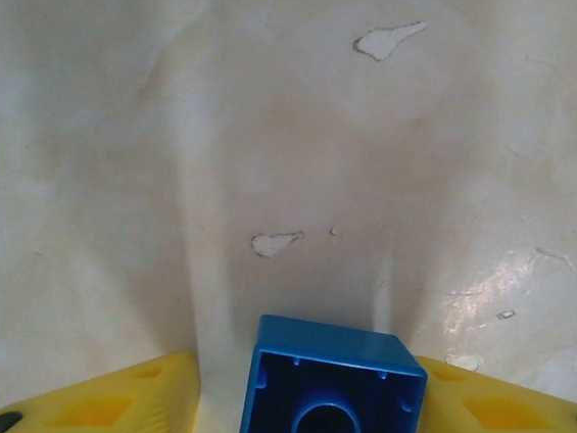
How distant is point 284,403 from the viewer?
7.9 cm

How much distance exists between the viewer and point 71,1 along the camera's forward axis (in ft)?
0.294

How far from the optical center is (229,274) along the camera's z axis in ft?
0.306

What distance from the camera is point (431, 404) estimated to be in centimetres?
7.1

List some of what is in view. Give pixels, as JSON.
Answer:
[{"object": "blue lego", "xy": [326, 409]}]

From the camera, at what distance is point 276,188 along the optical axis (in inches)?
3.64

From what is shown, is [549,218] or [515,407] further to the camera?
[549,218]

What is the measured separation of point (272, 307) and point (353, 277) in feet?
0.067

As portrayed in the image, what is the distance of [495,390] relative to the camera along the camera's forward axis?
7.1 cm

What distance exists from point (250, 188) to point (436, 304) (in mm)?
52

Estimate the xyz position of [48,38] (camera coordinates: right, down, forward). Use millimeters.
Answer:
(-53, -40, 90)

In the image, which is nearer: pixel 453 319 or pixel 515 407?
pixel 515 407

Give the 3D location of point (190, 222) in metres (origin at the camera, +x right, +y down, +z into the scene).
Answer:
(-0.022, 0.001, 0.093)

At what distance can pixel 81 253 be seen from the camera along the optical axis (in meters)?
0.093

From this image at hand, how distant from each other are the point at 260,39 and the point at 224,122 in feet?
0.066

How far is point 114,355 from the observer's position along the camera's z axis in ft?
0.308
